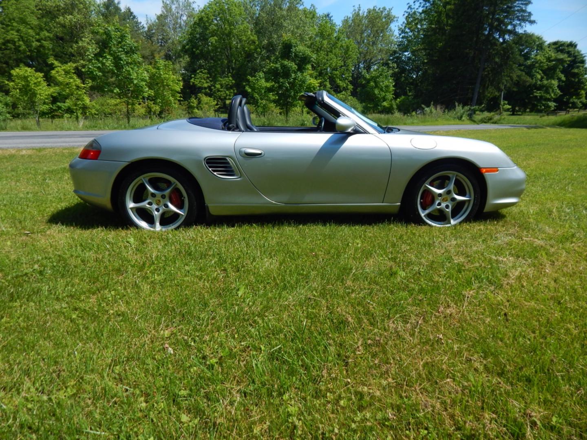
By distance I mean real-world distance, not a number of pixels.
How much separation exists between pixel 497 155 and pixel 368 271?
6.62 ft

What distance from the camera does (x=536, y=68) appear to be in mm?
51688

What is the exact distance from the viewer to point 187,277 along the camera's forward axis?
8.27 ft

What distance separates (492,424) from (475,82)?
173ft

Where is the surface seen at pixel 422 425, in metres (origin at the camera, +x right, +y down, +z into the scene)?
(0.49, 0.78, 1.40)

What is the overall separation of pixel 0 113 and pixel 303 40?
103ft

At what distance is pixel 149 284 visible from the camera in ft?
8.00

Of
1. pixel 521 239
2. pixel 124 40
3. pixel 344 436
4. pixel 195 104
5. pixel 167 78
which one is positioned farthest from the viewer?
pixel 195 104

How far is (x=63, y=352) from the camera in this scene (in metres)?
1.75

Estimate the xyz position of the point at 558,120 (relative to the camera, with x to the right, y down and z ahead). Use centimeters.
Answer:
(2094, -788, 2912)

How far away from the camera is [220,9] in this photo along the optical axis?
46938 mm

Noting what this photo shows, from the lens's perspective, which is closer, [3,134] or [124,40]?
[3,134]

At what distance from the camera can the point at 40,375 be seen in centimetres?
160

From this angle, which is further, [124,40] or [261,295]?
[124,40]

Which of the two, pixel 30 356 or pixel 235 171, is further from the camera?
pixel 235 171

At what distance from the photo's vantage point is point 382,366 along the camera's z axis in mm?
1695

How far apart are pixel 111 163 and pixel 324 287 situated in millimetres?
2294

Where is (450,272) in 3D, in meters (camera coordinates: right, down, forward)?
(1.10, 0.37, 2.59)

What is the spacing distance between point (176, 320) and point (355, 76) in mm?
64600

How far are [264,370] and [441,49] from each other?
187 ft

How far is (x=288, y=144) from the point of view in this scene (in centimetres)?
337

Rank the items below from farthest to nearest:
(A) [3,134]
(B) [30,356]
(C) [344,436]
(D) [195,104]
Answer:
(D) [195,104] > (A) [3,134] > (B) [30,356] > (C) [344,436]

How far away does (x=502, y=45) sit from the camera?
143ft
